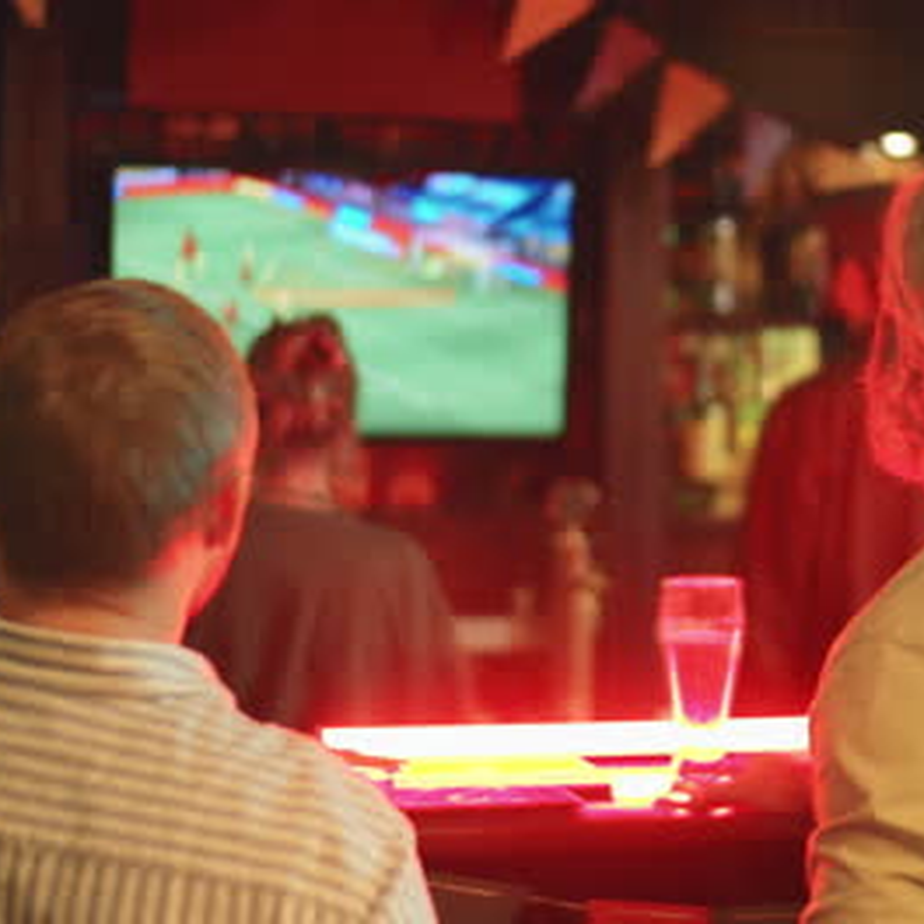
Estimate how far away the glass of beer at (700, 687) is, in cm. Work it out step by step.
Endpoints: (700, 575), (700, 764)
Real size ≈ 19.9 cm
Size in pixels = 764 - 575 = 189 px
Focal length ≈ 1930 px
Depth = focal length * real size / size in pixels = 1930 * 19.9 / 189 = 203.2 cm
